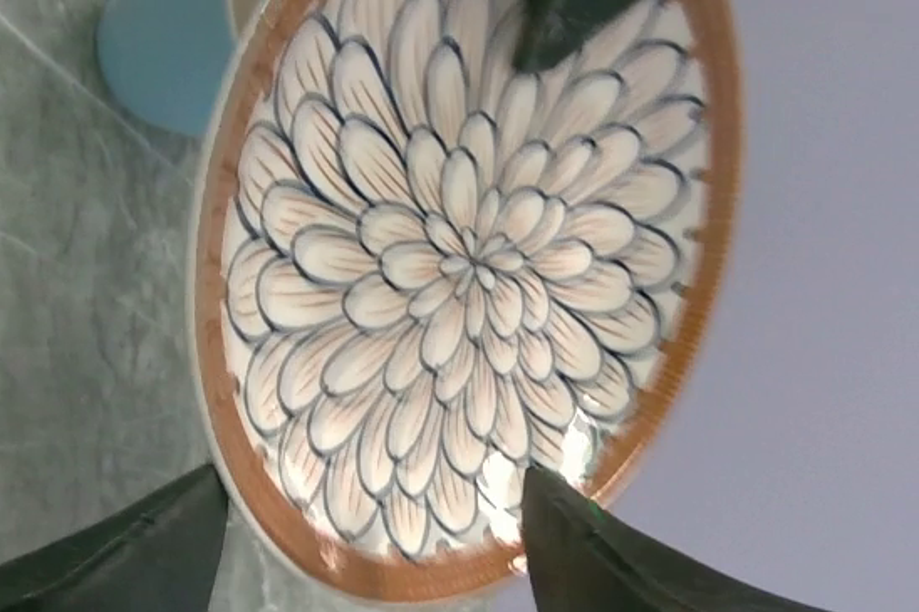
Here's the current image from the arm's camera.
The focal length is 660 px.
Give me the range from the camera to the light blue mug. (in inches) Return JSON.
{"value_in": 10.1}
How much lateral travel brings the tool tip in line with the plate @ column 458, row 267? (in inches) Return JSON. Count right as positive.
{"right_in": 1.0}
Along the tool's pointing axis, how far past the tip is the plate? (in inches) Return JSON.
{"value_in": 3.1}
